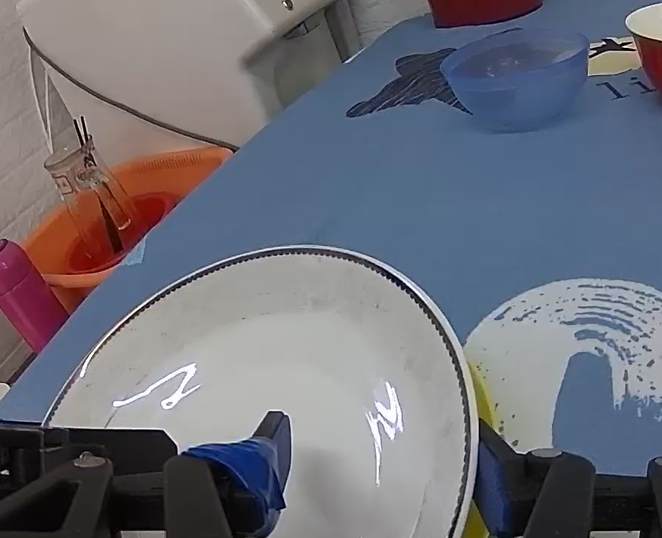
Query: Which lies at a shorter distance from the camera: the spot at column 78, row 314 or the spot at column 269, row 110? Answer in a sentence.
Result: Between the spot at column 78, row 314 and the spot at column 269, row 110, the one closer to the camera is the spot at column 78, row 314.
Query: Does the gap between the lens and the spot at column 86, row 308 exceed 70 centimeters? (yes/no)
Result: No
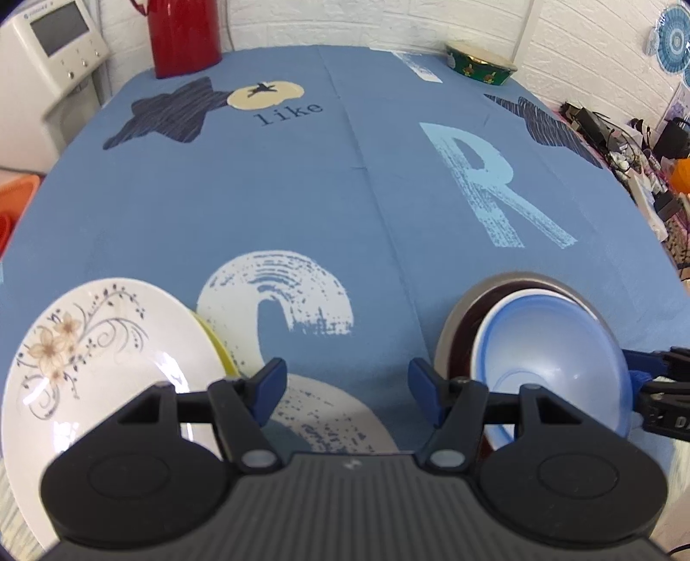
Query: Which lies at a shorter distance from the camera: the spot at column 566, row 146 or the spot at column 227, row 263? Answer in a sentence.
Result: Between the spot at column 566, row 146 and the spot at column 227, row 263, the one closer to the camera is the spot at column 227, row 263.
Query: Does the gap between the lens and the spot at column 291, row 70 exceed 88 centimeters? (yes/no)
Result: No
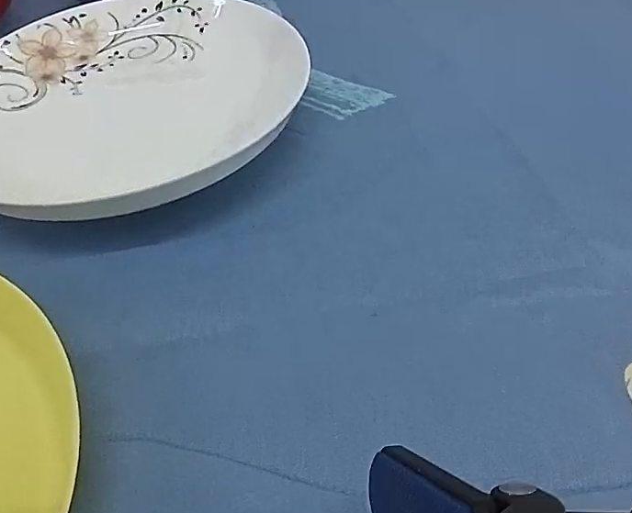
Query: Which lies at a shorter distance from the camera: the spot at column 479, row 502 or the spot at column 543, row 11? Answer in a sentence.
Result: Between the spot at column 479, row 502 and the spot at column 543, row 11, the one closer to the camera is the spot at column 479, row 502.
Query: Does the gap between the lens and the spot at column 368, row 196 exceed 20 centimeters? (yes/no)
Result: Yes
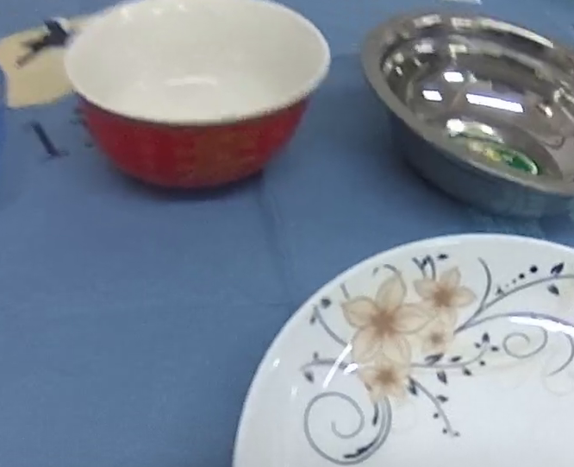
Query: Does the gap between the lens and the spot at column 352, row 10 exceed 30 centimeters? (yes/no)
Result: Yes
